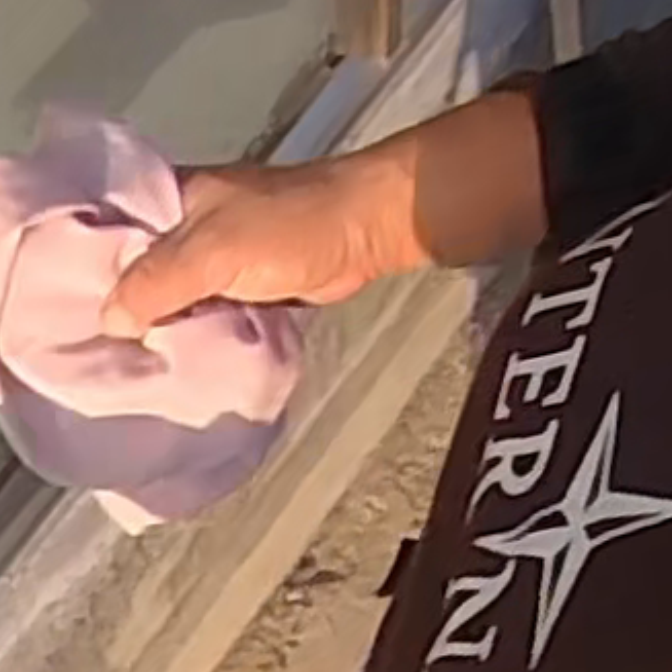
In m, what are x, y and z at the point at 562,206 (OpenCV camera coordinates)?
(0.080, -0.046, 0.520)

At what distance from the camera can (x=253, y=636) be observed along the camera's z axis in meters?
1.426

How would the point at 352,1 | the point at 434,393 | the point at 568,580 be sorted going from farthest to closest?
the point at 434,393 > the point at 352,1 > the point at 568,580

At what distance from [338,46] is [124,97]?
22.0 centimetres

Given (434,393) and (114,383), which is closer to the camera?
(114,383)

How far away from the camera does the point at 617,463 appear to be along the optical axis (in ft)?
1.036

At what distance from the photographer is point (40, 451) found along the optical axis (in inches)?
21.44

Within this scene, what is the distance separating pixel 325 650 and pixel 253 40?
69.5 cm

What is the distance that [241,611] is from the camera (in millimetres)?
1425

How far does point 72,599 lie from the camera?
103.7 centimetres

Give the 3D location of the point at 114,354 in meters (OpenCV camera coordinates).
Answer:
(-0.082, 0.007, 0.527)

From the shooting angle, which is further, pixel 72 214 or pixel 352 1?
pixel 352 1

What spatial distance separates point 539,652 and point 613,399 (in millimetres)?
64

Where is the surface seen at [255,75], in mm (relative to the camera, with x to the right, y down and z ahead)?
(-53, -172, 963)

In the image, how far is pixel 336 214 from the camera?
0.521m

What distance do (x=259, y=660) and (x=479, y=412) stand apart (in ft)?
3.564

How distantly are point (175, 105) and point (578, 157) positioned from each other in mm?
438

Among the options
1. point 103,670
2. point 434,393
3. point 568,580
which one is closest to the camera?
point 568,580

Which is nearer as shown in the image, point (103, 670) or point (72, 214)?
point (72, 214)

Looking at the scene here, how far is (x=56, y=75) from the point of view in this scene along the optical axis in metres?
0.766

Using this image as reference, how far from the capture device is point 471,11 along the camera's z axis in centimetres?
114.1

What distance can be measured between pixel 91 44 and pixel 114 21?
0.059ft

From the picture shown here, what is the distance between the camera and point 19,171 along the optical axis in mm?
505
